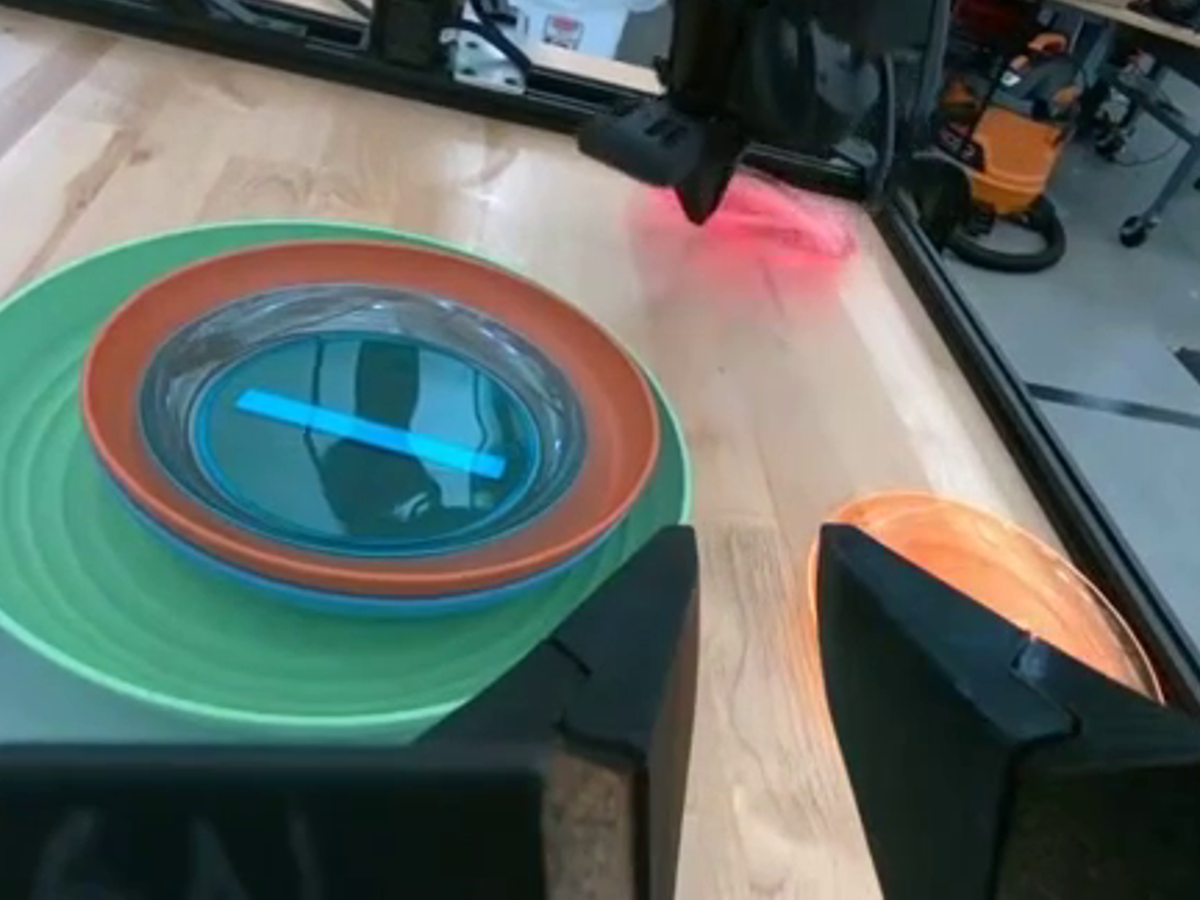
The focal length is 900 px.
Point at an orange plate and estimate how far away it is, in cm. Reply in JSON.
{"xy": [404, 265], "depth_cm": 38.7}
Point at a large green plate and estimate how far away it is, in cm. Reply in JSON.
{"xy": [151, 626], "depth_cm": 26.3}
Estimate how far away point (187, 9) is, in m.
0.573
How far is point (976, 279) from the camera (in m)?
2.800
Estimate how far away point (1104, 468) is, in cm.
217.8
